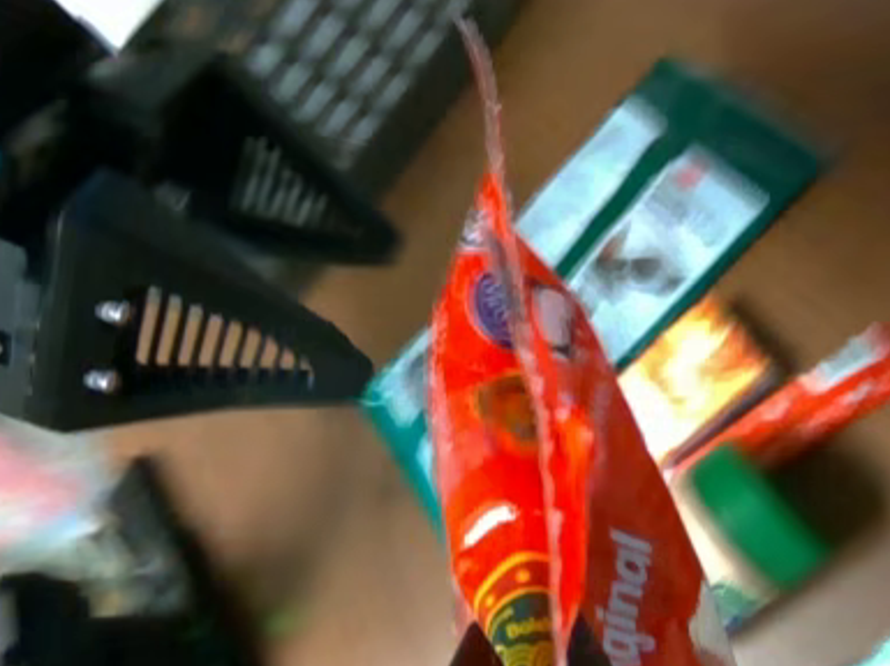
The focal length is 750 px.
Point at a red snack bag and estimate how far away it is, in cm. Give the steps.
Location: (868, 373)
Endpoints: (779, 391), (811, 442)
Apparent span = √((811 − 779)² + (442 − 391)²) = 60 px
Real span ≈ 2.8 cm
Distance from the camera = focal length × real span ÷ apparent span = 750 × 2.8 ÷ 60 = 35.0 cm
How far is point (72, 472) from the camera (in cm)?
66.4
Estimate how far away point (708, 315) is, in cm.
37.4
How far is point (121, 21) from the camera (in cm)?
16.2
